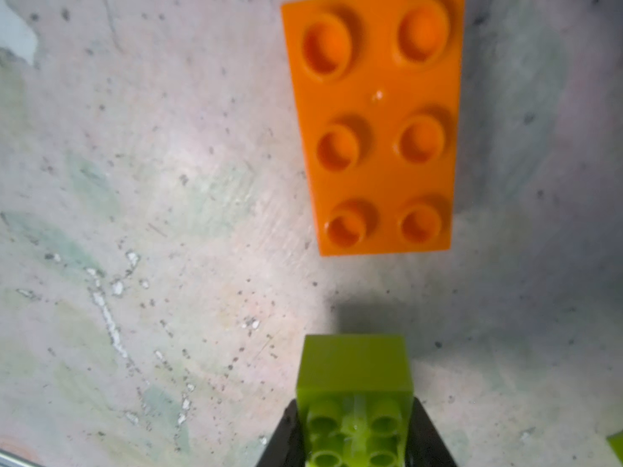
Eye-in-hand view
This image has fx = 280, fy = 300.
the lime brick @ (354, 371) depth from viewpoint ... 77 mm
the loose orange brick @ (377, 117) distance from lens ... 54 mm
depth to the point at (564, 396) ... 94 mm
